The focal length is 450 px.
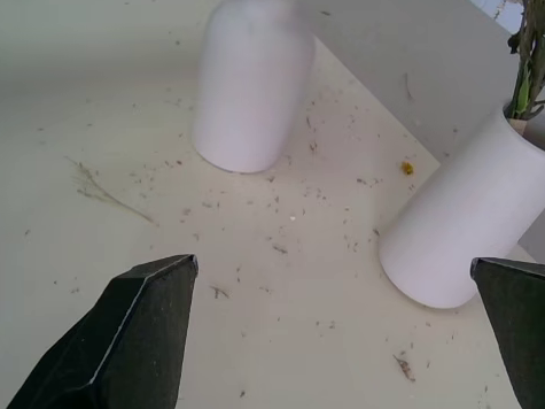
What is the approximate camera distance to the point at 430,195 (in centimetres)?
28.9

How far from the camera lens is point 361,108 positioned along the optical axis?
47.3 cm

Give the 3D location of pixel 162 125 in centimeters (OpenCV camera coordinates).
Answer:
(-8.8, -6.3, 37.5)

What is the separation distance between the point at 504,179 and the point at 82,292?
0.247m

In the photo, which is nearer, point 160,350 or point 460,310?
point 160,350

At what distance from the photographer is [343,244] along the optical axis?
13.48 inches

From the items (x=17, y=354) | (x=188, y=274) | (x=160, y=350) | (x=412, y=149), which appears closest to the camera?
(x=160, y=350)

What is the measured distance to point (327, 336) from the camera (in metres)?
0.286

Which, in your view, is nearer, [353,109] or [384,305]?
[384,305]

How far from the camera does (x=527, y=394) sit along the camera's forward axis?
0.079m

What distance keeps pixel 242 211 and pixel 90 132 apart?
129 mm

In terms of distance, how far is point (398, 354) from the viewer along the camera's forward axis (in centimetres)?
29.0

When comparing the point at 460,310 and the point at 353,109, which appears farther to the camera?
the point at 353,109

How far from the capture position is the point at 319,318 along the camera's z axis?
0.961 ft

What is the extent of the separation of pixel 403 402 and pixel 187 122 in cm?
26.9

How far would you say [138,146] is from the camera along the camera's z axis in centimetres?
35.3

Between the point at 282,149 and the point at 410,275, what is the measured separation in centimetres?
14.3

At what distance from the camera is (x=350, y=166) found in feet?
1.329

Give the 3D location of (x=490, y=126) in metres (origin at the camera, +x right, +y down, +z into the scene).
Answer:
(0.125, -0.045, 0.256)

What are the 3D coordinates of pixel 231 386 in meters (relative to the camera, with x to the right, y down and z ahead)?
(-0.023, 0.101, 0.249)

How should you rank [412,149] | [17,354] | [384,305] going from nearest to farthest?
[17,354]
[384,305]
[412,149]

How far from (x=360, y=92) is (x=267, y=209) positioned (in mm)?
218
